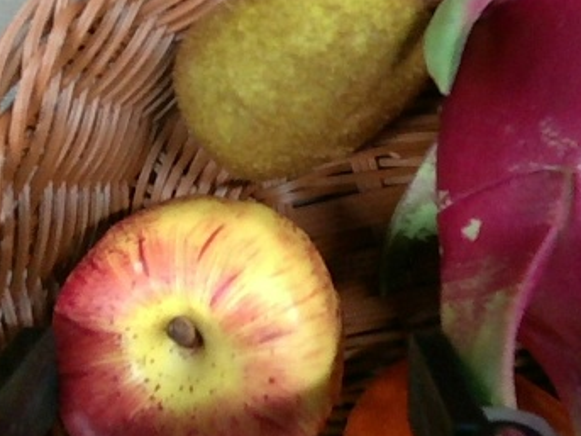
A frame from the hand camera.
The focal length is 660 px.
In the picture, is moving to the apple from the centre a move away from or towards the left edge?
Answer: towards
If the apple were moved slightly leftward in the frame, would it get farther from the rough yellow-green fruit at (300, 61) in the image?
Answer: yes
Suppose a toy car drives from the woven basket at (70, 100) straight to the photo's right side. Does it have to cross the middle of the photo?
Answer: yes
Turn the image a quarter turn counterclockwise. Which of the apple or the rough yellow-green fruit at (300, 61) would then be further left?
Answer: the rough yellow-green fruit
